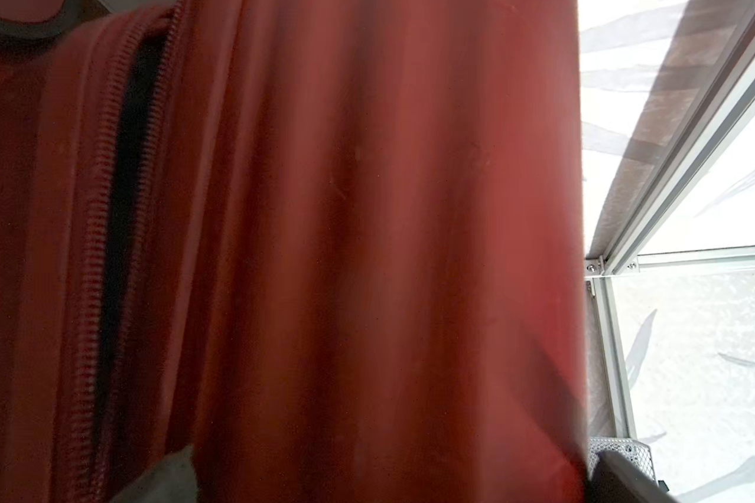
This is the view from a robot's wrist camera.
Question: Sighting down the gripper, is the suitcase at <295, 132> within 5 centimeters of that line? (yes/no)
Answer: no

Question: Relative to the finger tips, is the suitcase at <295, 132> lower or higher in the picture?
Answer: higher

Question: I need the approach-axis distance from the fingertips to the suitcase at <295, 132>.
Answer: about 0.04 meters

